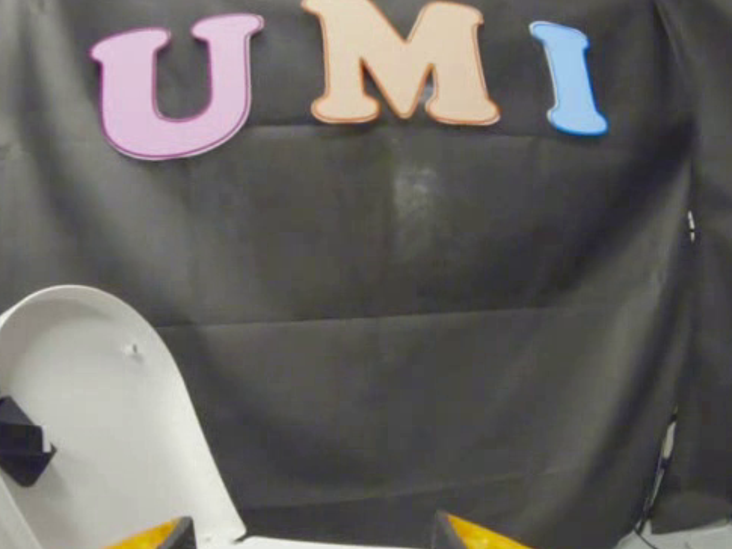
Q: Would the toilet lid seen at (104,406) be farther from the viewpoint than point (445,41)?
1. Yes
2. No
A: 2
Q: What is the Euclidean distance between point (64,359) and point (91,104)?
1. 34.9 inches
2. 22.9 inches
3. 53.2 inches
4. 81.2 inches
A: 2
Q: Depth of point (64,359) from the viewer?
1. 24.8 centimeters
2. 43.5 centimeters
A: 2
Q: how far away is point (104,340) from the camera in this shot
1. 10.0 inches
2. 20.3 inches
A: 2
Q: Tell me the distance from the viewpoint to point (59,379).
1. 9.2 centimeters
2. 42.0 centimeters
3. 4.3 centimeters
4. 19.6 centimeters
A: 2
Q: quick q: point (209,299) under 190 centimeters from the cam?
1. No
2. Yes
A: 2
